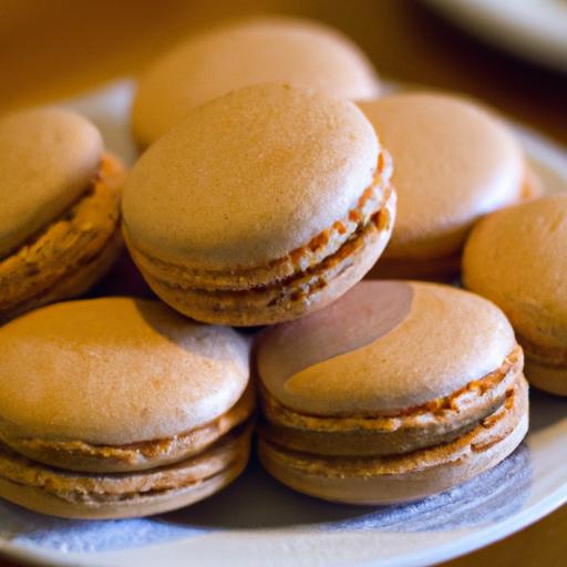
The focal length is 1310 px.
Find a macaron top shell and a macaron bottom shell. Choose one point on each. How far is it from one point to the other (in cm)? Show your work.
Macaron top shell: at (383, 349), depth ≈ 22.1 cm
Macaron bottom shell: at (402, 466), depth ≈ 21.6 cm
Gap across the image ≈ 1.9 cm
Depth gap = 22.1 - 21.6 = 0.5 cm
Distance = sqrt(gap across the image^2 + depth gap^2) = sqrt(1.9^2 + 0.5^2) = 2.0 cm
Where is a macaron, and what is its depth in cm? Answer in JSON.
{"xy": [259, 205], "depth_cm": 21.5}
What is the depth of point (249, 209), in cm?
21.5
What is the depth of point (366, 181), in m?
0.22
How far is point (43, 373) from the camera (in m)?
0.22
